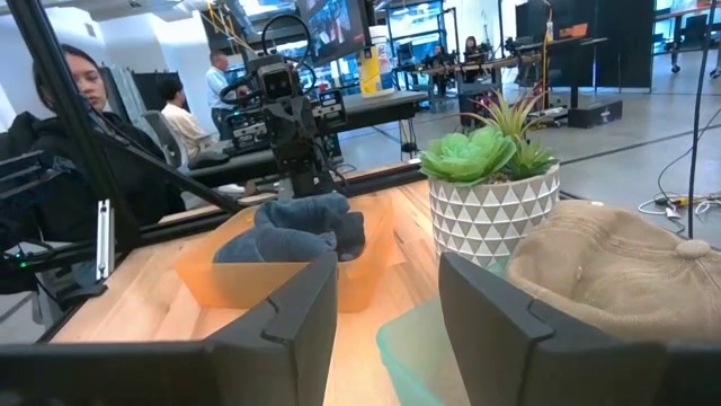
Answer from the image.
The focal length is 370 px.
fingertip distance (the tan hat at (614, 265)): 21.4 centimeters
